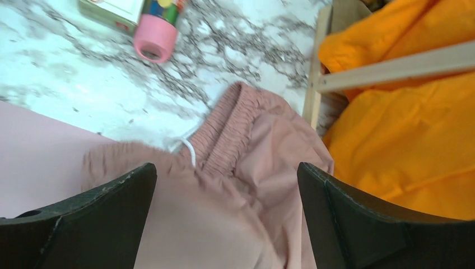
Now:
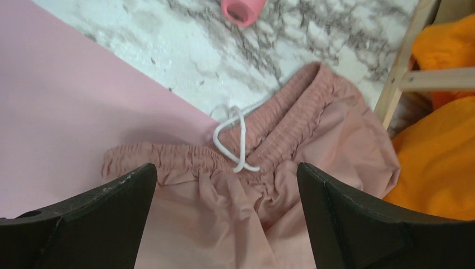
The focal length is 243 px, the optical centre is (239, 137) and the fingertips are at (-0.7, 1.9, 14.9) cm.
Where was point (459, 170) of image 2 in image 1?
[373, 153]
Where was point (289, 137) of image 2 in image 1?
[227, 155]
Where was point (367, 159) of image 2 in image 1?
[304, 158]
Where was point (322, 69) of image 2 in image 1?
[243, 88]
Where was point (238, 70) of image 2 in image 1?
[166, 102]
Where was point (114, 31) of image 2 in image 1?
[27, 88]
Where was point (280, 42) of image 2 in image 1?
[201, 70]
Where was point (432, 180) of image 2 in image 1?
[358, 166]
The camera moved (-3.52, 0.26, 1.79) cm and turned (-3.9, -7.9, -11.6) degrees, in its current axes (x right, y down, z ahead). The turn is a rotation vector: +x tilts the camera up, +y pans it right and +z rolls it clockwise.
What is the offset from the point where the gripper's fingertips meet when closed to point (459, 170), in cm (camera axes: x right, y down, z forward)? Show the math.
Match in image 1: (373, 153)
Lens distortion: small
Corrected for the turn = (373, 153) rotated by (3.9, 7.9, 11.6) degrees = (414, 170)
Disparity in x = 414 − 459 = -45 px
Pixels from centre = 414 − 239 = 175 px
Depth = (focal length × move right − pixels from centre × move ahead) / disparity = (243 × (-3.52) − 175 × 1.79) / (-45) = (-855.36 − 313.25) / (-45) = -1168.61 / (-45) = 26.0 cm
Right of the camera ≈ 23.8 cm
Down from the camera ≈ 3.5 cm
From the fingertips = (right, down, depth) − fingertips = (23.8, 3.5, 26.0) − (-0.7, 1.9, 14.9) = (24.5, 1.6, 11.1) cm
Between the fingers? no
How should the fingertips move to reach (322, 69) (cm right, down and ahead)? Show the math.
Match in image 1: (243, 88)
Lens distortion: small
Corrected for the turn = (243, 88) rotated by (3.9, 7.9, 11.6) degrees = (289, 75)
Disparity in x = 289 − 322 = -33 px
Pixels from centre = 289 − 239 = 50 px
Depth = (focal length × move right − pixels from centre × move ahead) / disparity = (243 × (-3.52) − 50 × 1.79) / (-33) = (-855.36 − 89.5) / (-33) = -944.86 / (-33) = 28.6 cm
Right of the camera = (x − centre x) × depth / focal length = (322 − 239) × 28.6 / 243 = 9.8 cm
Down from the camera = (y − centre y) × depth / focal length = (69 − 137) × 28.6 / 243 = -8.0 cm
From the fingertips = (right, down, depth) − fingertips = (9.8, -8.0, 28.6) − (-0.7, 1.9, 14.9) = (10.5, -9.9, 13.7) cm
Between the fingers? no
